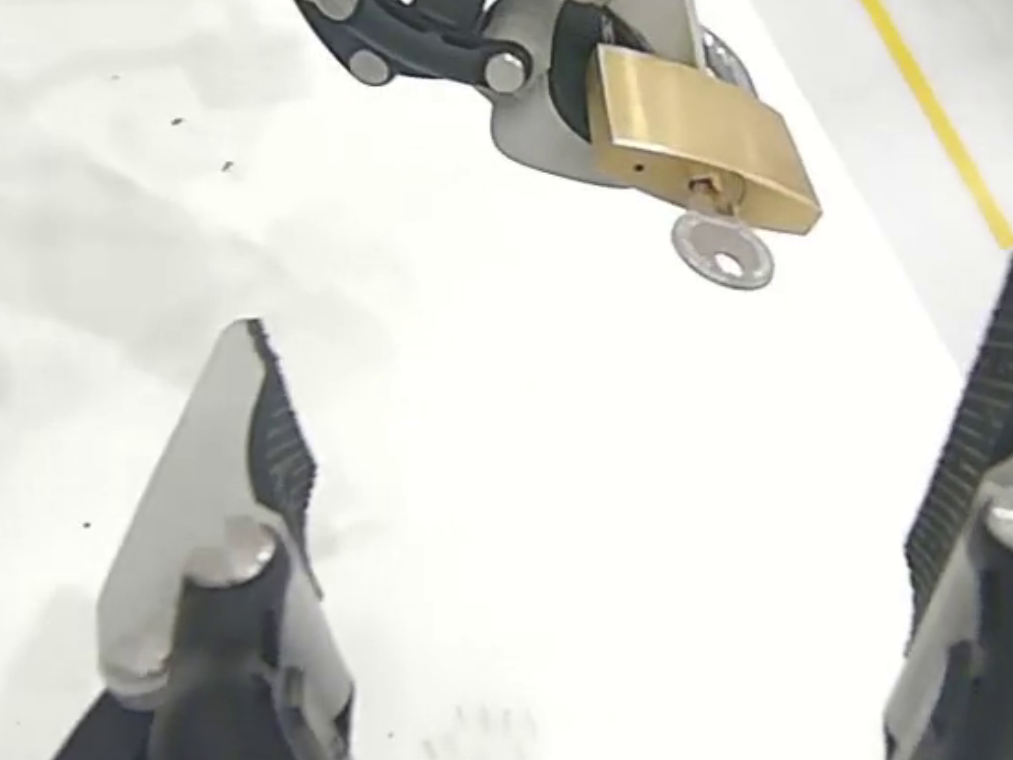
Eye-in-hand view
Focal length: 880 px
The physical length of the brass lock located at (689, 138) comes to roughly 4.3 centimeters.
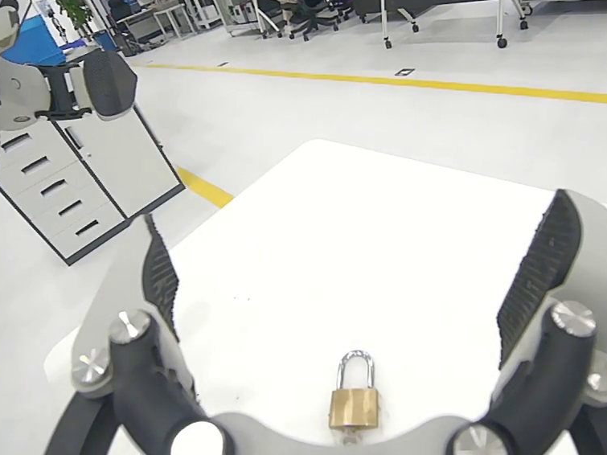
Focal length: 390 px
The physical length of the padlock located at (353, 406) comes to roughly 8.0 centimeters.
